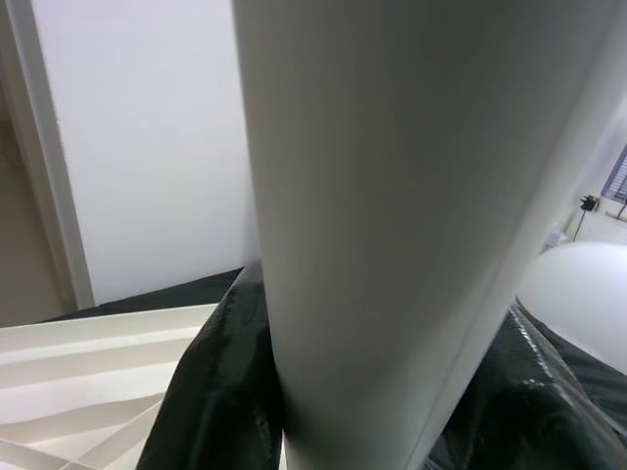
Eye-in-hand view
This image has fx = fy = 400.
Find the distance between the spot at pixel (576, 91) and the camera. Measure in millimeters. Tell me briefly.
Answer: I'd estimate 43mm.
What's the distance from my viewpoint to the spot at pixel (459, 128) in millimeters? Tell me briefly.
Answer: 43mm, roughly.
Work out how far the spot at pixel (319, 428) is from the camera's viewpoint. Measure in millimeters. Tell me briefly.
Answer: The camera is 61mm from the spot at pixel (319, 428).
Estimate the distance between the camera and the spot at pixel (505, 197). Measure in millimeters. Tell me briefly.
Answer: 48mm or so.
Estimate how far from the lens the spot at pixel (344, 55) is. Measure in millimeters. Tell me briefly.
Answer: 42mm, roughly.
how far away is the spot at pixel (306, 148) from the camera in this shot
Measure in millimeters. Tell me briefly.
Answer: Maybe 49mm.
